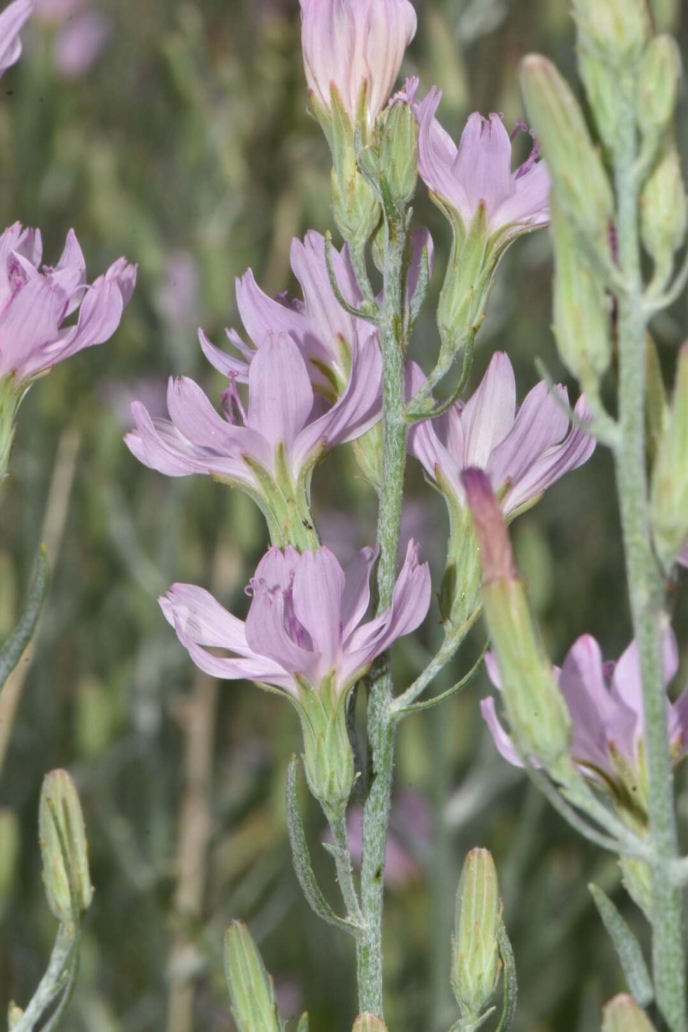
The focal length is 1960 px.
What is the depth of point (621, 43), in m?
0.12
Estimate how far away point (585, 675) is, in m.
0.14
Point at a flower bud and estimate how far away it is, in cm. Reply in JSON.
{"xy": [515, 636], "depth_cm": 12.3}
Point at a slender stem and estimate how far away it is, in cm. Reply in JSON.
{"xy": [381, 677], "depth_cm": 14.4}
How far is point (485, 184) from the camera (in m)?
0.15
